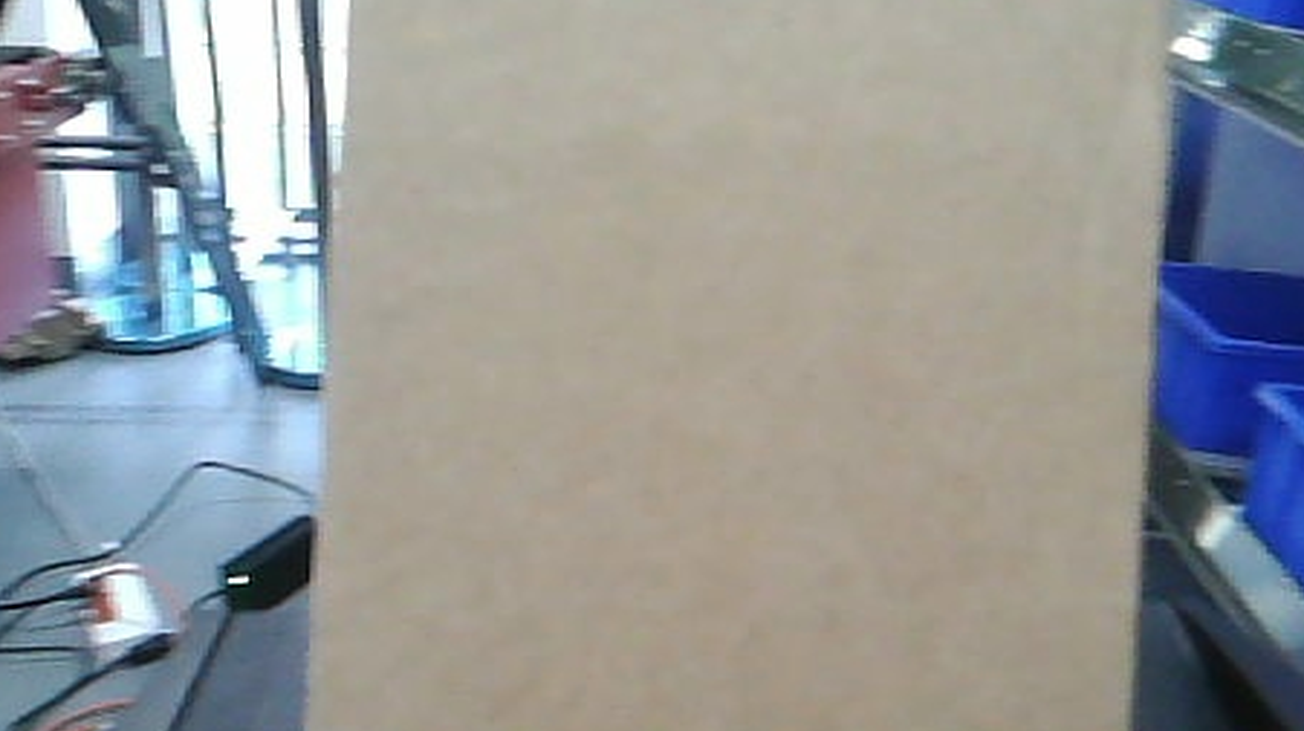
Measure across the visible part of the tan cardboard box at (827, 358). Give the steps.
Actual span ≈ 4.6 cm
Endpoints: (335, 336), (1149, 373)
Apparent span = √((1149 - 335)² + (373 - 336)²) = 815 px
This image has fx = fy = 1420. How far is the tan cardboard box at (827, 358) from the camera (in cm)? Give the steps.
Distance from the camera = focal length · actual span / apparent span = 1420 · 4.6 / 815 = 8.0 cm
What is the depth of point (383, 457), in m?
0.080
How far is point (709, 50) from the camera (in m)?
0.081
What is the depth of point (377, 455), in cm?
8.0
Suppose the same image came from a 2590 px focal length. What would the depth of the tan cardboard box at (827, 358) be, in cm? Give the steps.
Distance from the camera = focal length · actual span / apparent span = 2590 · 4.6 / 815 = 14.6 cm
